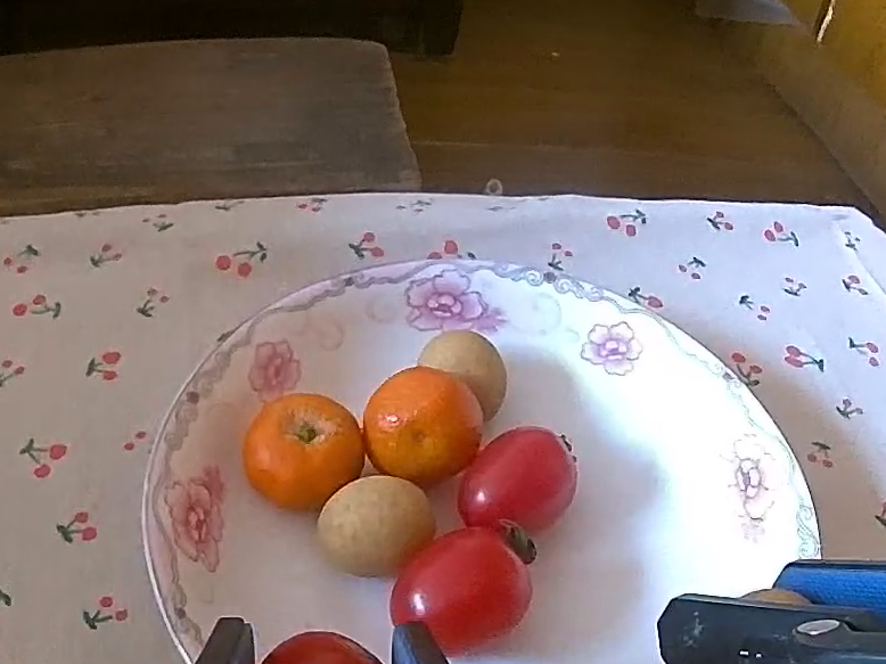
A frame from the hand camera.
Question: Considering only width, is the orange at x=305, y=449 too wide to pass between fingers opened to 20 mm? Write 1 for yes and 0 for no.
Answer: 1

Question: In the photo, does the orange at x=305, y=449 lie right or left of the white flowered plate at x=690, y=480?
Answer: Left

